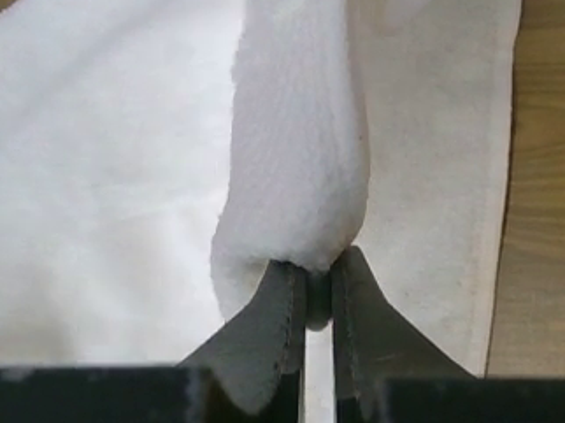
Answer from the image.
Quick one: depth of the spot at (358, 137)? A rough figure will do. approximately 14 cm
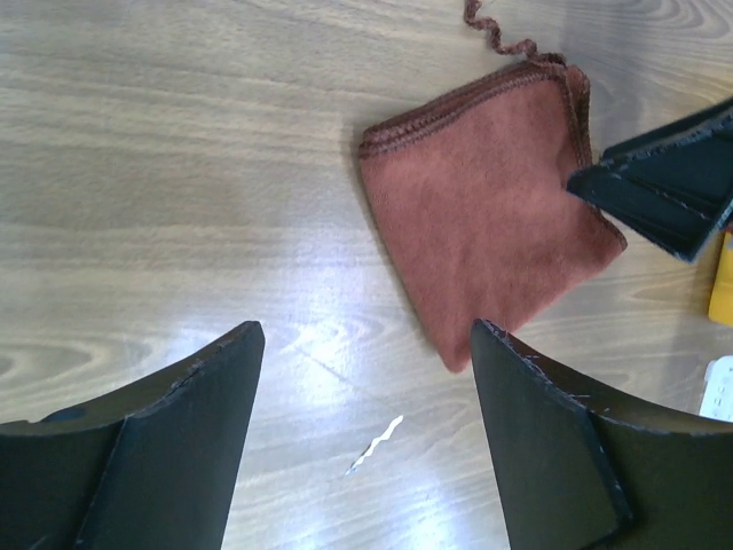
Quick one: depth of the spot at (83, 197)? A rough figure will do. approximately 18 cm
